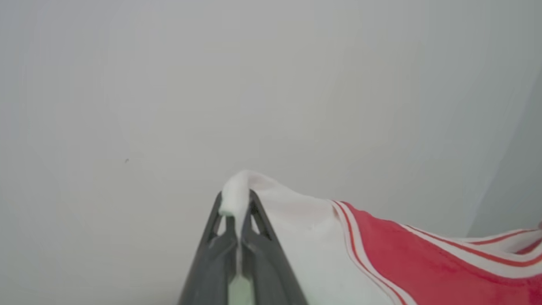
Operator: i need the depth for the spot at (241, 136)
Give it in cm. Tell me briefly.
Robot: 43.8 centimetres from the camera.
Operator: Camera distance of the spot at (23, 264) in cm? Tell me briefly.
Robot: 43.9 centimetres from the camera.
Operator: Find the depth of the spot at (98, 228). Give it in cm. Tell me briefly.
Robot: 44.4 centimetres, roughly.
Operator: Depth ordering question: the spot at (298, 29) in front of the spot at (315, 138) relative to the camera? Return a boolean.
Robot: True
